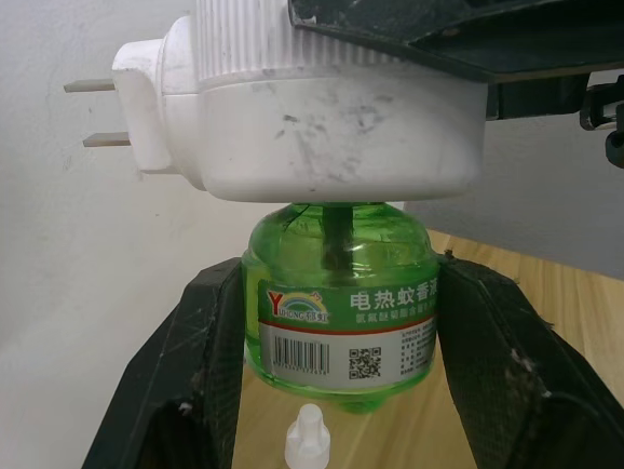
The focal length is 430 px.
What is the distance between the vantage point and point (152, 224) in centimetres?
28.7

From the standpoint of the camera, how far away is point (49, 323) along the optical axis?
23.6 centimetres

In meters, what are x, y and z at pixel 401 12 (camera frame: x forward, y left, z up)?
(0.058, -0.012, 0.030)

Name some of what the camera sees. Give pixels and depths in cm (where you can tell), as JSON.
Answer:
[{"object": "small white cap", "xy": [307, 439]}, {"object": "green liquid bottle", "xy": [339, 300], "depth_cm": 7.8}]

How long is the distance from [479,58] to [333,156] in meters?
0.028

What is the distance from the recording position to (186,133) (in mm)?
82

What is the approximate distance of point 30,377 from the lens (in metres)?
0.235

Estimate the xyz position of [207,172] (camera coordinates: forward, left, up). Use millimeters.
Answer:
(81, 20, 12)

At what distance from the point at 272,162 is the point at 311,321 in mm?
31

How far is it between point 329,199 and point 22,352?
0.234m

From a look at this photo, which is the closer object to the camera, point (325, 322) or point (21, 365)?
point (325, 322)

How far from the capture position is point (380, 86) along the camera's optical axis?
0.062 metres

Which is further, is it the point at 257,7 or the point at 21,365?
the point at 21,365

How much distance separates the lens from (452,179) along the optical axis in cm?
7.3

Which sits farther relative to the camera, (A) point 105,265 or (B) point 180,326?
(A) point 105,265

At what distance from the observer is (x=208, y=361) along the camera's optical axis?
62 millimetres

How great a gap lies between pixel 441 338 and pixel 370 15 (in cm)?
6.6

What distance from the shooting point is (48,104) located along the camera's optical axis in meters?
0.206
